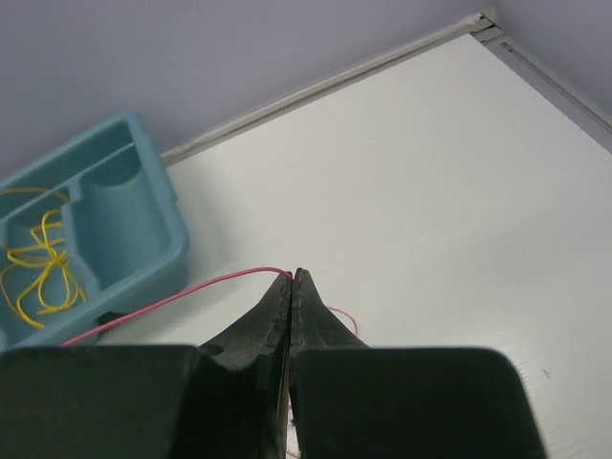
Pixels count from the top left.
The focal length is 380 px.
Prompt: Is the surface at 564,177 less than 0.9 metres away from where the picture was taken?
Response: Yes.

Prompt: Given the surface at 240,315 and the surface at 98,75, return the one farther from the camera.
Response: surface at 98,75

Prompt: Is the surface at 119,45 or the surface at 519,358 the nearer one?
Response: surface at 519,358

Prompt: How far is it from the surface at 564,177 over to the surface at 98,75, in metres? Digits only.
Response: 0.581

Prompt: Is the surface at 556,341 more than 0.82 metres from where the picture was taken?
Response: No.

Prompt: Quick one: depth of the surface at 130,40, in metres? Digits only.
Response: 0.474

Prompt: How much distance lies between the surface at 119,45 and the surface at 556,341, point to point, in metres? Digits only.
Response: 0.583

